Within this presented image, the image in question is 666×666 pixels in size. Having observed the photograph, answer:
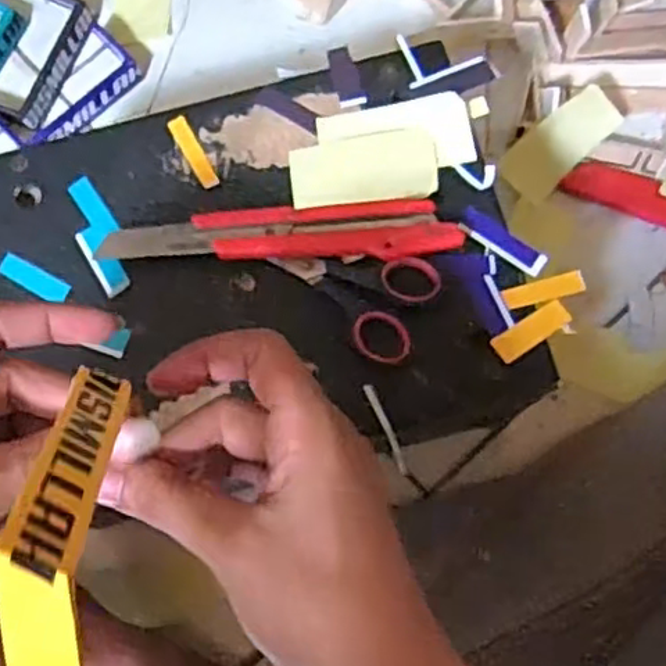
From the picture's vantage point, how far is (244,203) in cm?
44.0

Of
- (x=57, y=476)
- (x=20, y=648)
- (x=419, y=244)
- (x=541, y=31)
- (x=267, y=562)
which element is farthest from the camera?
(x=541, y=31)

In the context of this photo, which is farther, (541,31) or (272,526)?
(541,31)

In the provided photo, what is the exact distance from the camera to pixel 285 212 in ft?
1.422

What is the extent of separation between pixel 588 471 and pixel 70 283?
0.989ft

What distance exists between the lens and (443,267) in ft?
1.410

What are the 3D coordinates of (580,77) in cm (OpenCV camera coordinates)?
(17.1, -17.8, 58.5)

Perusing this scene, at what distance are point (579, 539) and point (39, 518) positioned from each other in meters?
0.334

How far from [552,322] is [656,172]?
209 millimetres

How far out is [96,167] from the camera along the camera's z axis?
447mm

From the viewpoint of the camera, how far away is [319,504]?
11.07 inches

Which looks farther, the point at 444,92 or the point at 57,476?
the point at 444,92

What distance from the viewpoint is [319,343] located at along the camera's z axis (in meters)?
0.427

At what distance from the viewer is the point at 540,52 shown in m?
0.577

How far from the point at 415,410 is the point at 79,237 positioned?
19.8cm

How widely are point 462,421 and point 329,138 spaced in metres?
0.165

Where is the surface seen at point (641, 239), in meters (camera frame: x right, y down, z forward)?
(0.207, -0.064, 0.579)

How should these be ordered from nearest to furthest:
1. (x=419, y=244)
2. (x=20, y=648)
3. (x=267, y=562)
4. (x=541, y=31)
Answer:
1. (x=20, y=648)
2. (x=267, y=562)
3. (x=419, y=244)
4. (x=541, y=31)

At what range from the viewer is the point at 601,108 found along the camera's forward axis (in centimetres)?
55.1

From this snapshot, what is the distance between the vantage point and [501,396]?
0.428 metres

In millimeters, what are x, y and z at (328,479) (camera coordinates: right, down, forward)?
(-2, 49, 284)

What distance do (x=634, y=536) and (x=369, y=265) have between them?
0.197 m

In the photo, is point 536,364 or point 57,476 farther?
point 536,364
